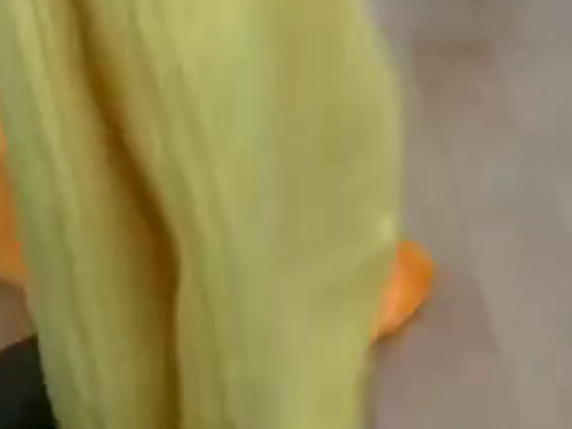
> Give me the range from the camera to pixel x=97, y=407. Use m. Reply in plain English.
Relative to the camera, pixel x=97, y=407 sits at a depth of 0.066 meters.
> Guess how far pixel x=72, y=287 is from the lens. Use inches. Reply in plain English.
From the lens, pixel x=72, y=287 is about 2.5 inches away.
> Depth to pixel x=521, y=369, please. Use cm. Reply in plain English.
The range from the camera to pixel x=521, y=369 is 24.8 centimeters.
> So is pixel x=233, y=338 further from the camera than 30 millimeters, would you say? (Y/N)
Y
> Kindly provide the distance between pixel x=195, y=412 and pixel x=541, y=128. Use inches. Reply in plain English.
From pixel x=195, y=412 to pixel x=541, y=128 it is 12.4 inches.
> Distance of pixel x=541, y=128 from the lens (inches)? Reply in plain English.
The camera sees pixel x=541, y=128 at a depth of 13.6 inches.
